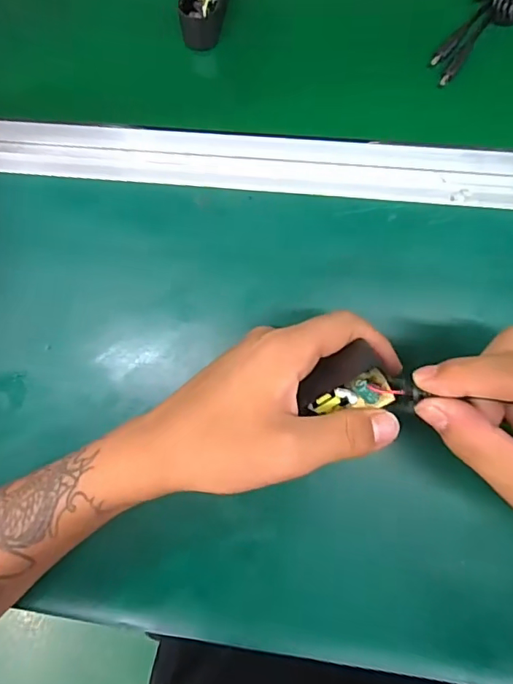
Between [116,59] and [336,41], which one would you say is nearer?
[116,59]

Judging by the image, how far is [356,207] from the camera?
1.109ft

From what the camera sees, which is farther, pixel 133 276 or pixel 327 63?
pixel 327 63

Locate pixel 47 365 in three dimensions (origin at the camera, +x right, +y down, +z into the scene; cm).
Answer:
(-15.1, 1.6, 34.0)

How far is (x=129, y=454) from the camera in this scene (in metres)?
0.26

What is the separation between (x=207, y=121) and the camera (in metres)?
0.66

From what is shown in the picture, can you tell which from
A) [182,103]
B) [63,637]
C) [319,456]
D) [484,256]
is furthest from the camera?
[63,637]

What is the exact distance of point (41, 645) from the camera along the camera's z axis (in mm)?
1109

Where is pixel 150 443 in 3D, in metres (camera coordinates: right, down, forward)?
(-0.057, 0.053, 0.262)

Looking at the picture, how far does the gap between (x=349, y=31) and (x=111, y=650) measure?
1.37 meters

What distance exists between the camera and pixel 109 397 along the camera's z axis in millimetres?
336

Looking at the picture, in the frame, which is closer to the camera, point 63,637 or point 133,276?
point 133,276

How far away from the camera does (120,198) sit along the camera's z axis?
0.33 metres

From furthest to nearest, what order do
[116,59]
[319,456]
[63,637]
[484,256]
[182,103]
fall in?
[63,637] → [182,103] → [116,59] → [484,256] → [319,456]

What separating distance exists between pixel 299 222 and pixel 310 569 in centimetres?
23.2

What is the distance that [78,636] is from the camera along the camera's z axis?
116.6 centimetres

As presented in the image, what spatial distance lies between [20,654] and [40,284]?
107.4 cm

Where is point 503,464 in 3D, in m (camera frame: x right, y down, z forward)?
(0.111, 0.054, 0.242)

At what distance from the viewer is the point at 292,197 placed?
1.110 ft

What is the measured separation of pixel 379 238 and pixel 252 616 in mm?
264

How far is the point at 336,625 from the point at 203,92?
618 millimetres

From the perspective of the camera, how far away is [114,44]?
0.53 meters

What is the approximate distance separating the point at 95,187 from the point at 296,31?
467mm
